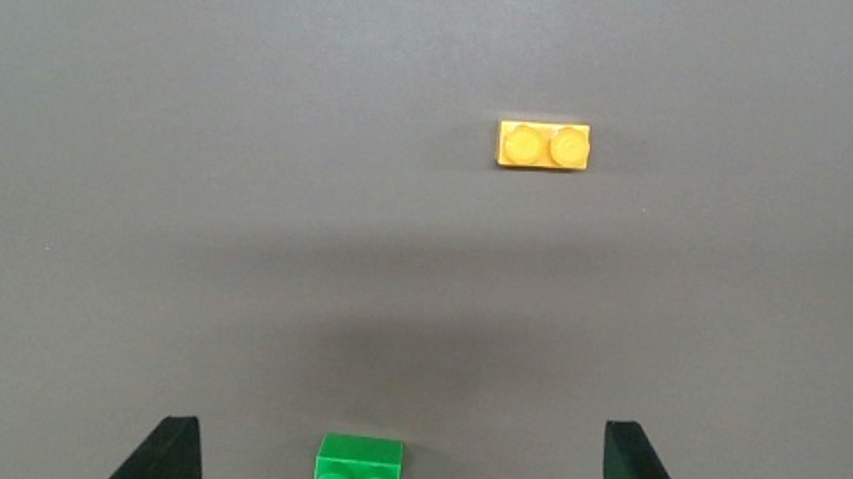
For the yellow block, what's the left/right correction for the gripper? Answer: 6.4 cm right
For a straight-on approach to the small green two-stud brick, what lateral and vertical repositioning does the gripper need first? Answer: 5.8 cm left, then 17.8 cm down
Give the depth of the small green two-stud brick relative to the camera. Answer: Roughly 50.0 cm
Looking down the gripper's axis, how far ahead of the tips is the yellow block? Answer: Roughly 31.3 cm
